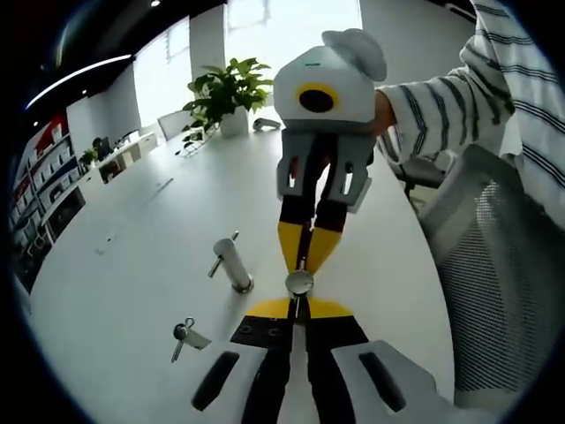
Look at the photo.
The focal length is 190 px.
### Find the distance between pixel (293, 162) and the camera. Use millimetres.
~153 millimetres

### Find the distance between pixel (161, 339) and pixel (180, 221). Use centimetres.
~20.9 centimetres

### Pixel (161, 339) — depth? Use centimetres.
~12.9 centimetres

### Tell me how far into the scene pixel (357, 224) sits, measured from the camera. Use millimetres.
~259 millimetres

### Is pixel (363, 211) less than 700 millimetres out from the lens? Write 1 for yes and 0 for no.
1

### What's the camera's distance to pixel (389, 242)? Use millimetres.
~227 millimetres

